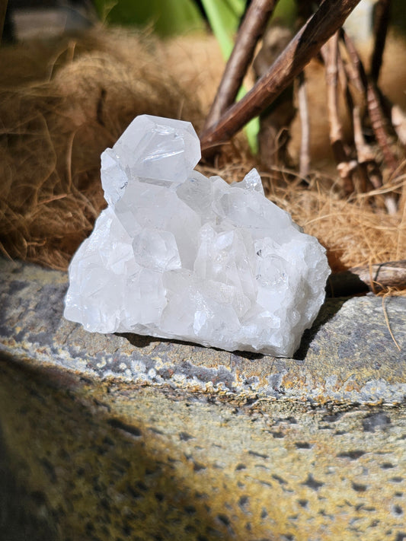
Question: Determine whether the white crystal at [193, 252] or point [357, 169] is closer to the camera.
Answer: The white crystal at [193, 252].

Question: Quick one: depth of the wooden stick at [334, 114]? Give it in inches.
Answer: Roughly 12in.

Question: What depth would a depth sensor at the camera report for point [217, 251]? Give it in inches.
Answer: Roughly 8in.

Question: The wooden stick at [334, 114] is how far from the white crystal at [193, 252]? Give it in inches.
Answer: Roughly 5in.

